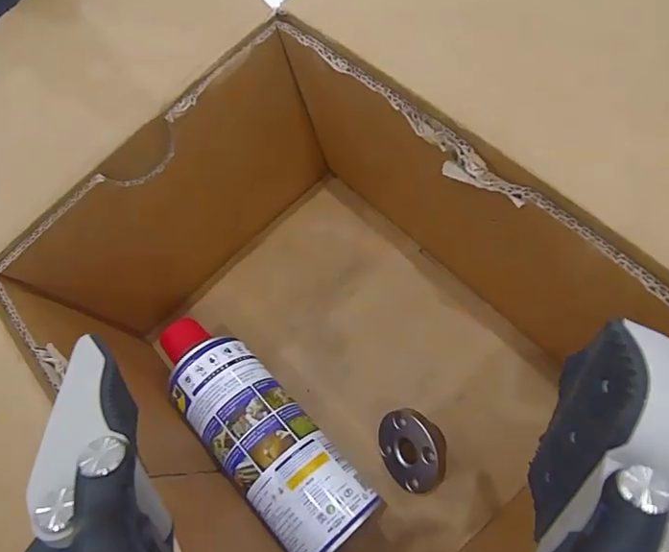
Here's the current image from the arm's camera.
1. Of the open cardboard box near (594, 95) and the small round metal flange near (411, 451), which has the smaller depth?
open cardboard box
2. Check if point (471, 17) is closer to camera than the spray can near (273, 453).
yes
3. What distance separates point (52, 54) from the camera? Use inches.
11.3
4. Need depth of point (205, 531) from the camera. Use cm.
22.8
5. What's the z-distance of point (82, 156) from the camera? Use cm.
27.4
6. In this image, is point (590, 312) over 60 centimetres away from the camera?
no
